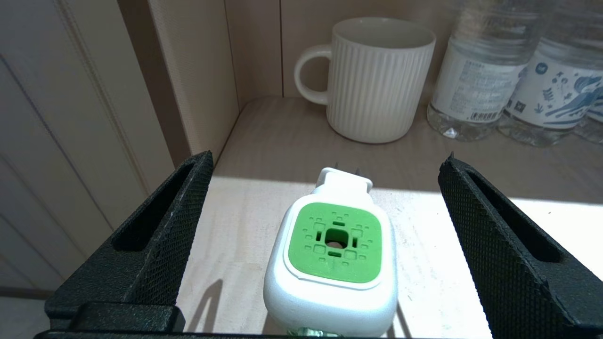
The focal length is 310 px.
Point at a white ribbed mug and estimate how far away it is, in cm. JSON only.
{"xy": [378, 52], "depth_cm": 25.4}
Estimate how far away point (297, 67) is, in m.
0.305
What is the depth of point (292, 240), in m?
0.120
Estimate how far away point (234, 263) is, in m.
0.204
